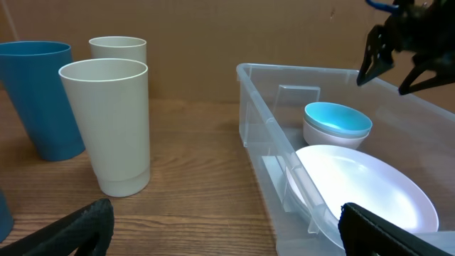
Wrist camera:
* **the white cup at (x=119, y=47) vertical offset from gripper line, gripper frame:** 2.9cm up
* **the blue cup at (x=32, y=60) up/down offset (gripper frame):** 2.5cm up
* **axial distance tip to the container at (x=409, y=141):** 25.6cm
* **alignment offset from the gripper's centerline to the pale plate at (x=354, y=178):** 19.2cm right and 15.0cm down
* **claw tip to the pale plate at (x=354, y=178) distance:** 32.1cm
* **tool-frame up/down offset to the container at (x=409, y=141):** 11.0cm down
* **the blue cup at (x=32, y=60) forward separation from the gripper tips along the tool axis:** 21.5cm
